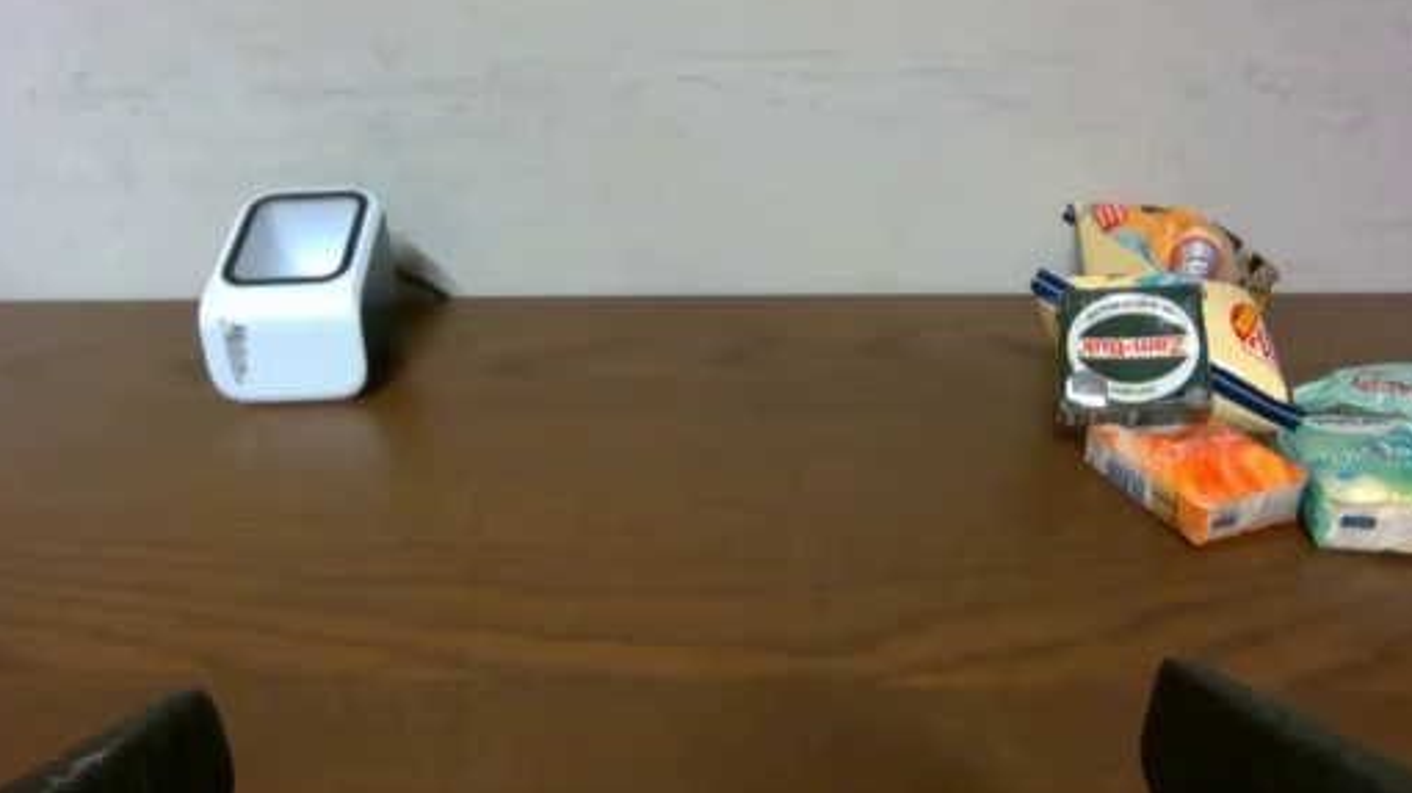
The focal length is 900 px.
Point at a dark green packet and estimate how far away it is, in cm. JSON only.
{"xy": [1134, 357], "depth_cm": 41.3}
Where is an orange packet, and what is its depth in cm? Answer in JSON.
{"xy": [1195, 473], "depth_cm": 37.9}
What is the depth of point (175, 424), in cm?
49.0
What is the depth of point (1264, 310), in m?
0.577
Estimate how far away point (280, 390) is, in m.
0.494
